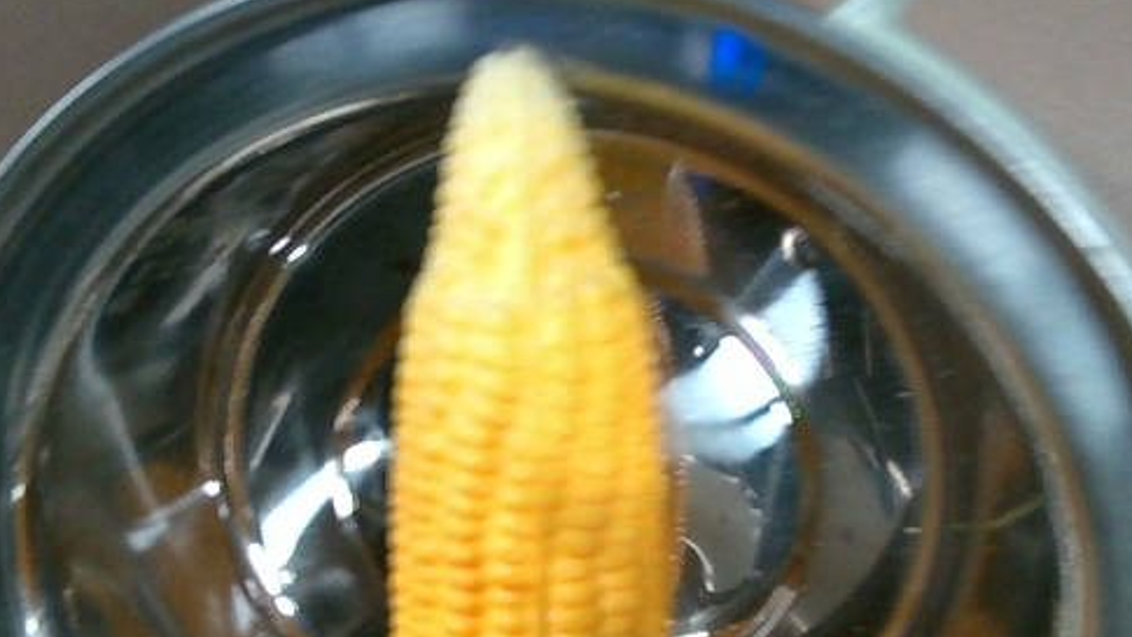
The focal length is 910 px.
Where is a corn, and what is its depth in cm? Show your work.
Pixel: (530, 586)
Endpoints: (390, 521), (671, 521)
Apparent span = 671 − 390 = 281 px
Actual span ≈ 4.9 cm
Distance = focal length × actual span / apparent span = 910 × 4.9 / 281 = 15.9 cm
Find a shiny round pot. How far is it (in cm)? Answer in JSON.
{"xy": [960, 586], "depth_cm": 21.2}
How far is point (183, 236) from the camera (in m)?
0.178
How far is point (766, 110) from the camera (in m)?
0.141
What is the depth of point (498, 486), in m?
0.147
